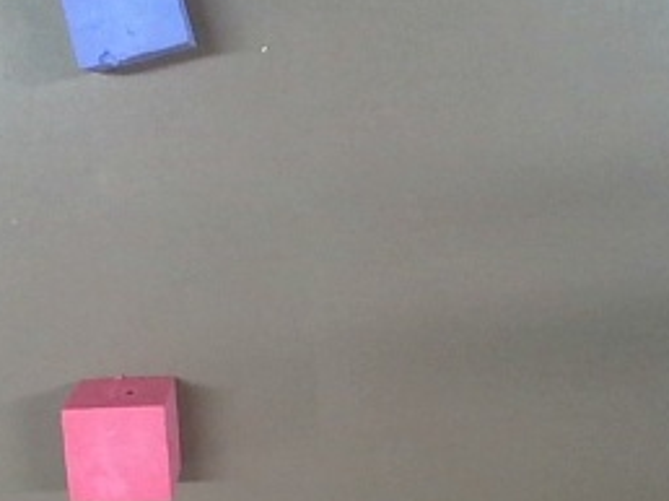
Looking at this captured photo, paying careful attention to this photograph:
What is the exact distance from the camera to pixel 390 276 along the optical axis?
622 millimetres

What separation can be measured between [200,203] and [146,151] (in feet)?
0.148

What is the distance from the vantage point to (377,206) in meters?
0.615

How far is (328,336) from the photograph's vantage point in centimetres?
62.5

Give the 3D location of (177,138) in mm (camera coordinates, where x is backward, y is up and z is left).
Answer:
(-600, 67, 95)

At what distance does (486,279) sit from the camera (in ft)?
2.055

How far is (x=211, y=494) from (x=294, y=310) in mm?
131

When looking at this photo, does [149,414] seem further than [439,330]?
No

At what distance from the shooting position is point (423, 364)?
2.073 ft

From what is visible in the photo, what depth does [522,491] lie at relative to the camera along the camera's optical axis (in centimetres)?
64.9

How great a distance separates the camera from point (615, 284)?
63.2cm

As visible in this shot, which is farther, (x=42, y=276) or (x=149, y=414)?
(x=42, y=276)

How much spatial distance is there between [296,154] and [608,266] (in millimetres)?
202

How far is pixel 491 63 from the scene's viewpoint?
1.992 feet

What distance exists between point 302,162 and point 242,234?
0.187 feet

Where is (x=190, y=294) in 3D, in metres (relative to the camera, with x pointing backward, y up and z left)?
(-0.615, -0.027, 0.089)

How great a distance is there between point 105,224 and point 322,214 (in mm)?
133

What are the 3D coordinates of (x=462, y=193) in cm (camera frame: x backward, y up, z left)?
(-61.8, 3.4, -7.6)

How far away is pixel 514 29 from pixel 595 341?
0.644ft

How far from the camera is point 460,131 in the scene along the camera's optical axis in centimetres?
61.2
